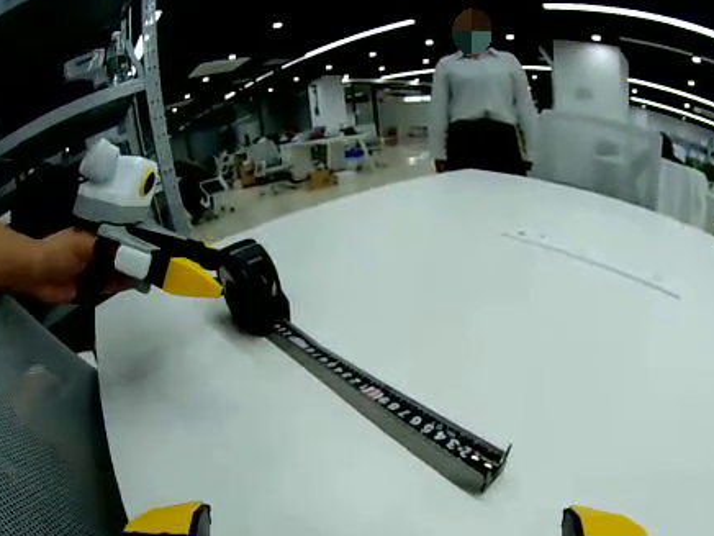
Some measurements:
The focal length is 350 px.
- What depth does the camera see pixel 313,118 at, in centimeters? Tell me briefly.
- The depth of pixel 313,118 is 558.8 centimeters.
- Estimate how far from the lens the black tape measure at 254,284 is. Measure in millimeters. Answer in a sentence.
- The camera is separated from the black tape measure at 254,284 by 327 millimeters.
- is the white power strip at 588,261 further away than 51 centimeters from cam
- No.
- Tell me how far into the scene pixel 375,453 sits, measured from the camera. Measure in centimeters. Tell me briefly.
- The depth of pixel 375,453 is 18.9 centimeters.
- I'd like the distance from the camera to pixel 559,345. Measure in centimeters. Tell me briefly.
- The distance between the lens and pixel 559,345 is 25.3 centimeters.
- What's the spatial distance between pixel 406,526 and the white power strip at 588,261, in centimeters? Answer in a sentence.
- The actual distance between pixel 406,526 and the white power strip at 588,261 is close to 40.5 centimeters.
